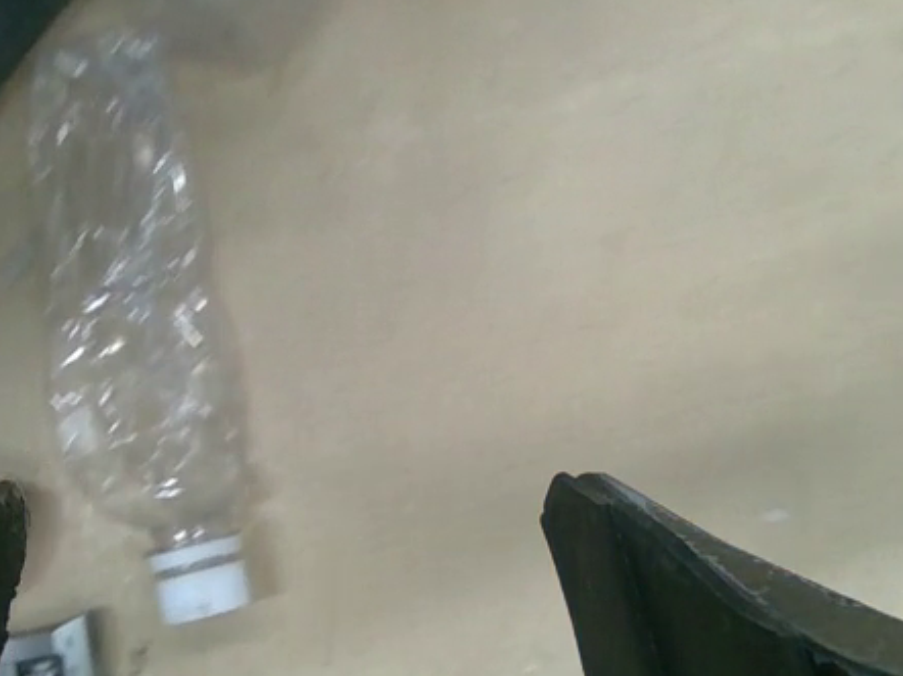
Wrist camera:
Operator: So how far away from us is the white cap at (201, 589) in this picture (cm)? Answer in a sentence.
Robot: The white cap at (201, 589) is at a depth of 28.1 centimetres.
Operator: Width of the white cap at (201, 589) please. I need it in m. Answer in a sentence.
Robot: The span of the white cap at (201, 589) from edge to edge is 0.028 metres.
